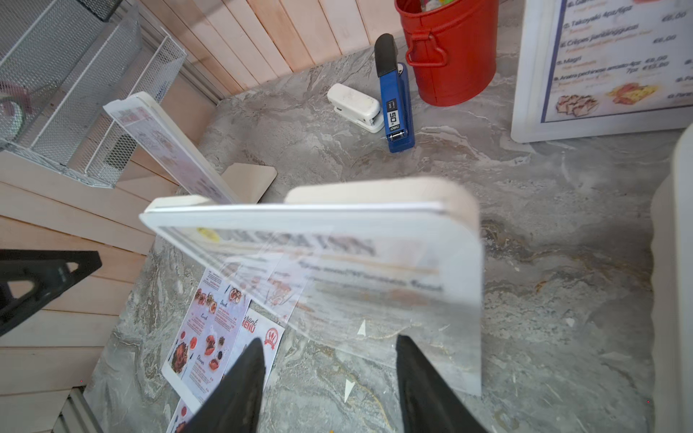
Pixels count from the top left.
how do i move the hand so it points straight at the holder seen at [337, 240], left/right and up/down
Answer in inches. Format: JSON Use signs: + is right and up.
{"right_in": 0.0, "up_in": 1.8}

How far is the holder seen at [337, 240] from me, looking through this camera (inches)? Format: JSON
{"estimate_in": 3.1}

